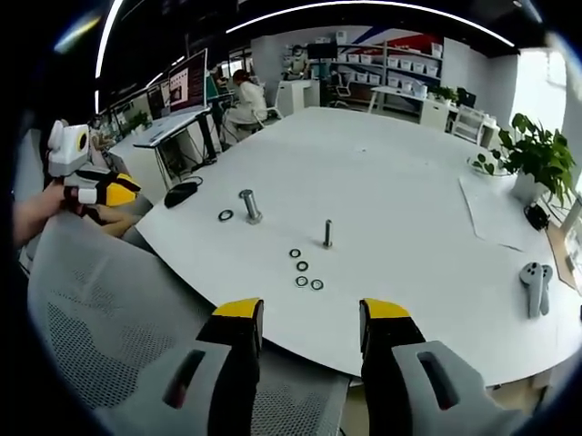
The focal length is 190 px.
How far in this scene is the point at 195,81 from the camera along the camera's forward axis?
0.538 m

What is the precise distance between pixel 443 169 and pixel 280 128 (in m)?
0.693

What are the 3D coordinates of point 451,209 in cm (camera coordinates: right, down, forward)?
(36.7, -1.8, 36.6)

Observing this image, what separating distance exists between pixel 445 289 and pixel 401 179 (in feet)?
1.040

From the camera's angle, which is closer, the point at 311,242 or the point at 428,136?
the point at 311,242

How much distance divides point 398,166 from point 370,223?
10.80 inches

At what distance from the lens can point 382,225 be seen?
0.351 meters

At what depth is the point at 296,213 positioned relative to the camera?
0.391m

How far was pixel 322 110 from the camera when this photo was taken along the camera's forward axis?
1038 mm

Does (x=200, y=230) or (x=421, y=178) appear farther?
(x=421, y=178)

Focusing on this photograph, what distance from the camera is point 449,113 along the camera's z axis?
209.1cm

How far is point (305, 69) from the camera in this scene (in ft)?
11.254

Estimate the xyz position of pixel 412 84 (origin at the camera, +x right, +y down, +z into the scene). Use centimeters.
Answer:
(188.1, -225.1, 227.8)

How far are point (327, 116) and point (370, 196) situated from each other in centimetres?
69.6

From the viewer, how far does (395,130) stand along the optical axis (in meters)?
0.751

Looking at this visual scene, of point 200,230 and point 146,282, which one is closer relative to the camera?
point 146,282

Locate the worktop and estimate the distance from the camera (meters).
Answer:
(400, 200), 0.401 meters

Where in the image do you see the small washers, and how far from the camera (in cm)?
(303,267), 30.1 cm

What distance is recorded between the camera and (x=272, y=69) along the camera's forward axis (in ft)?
12.108
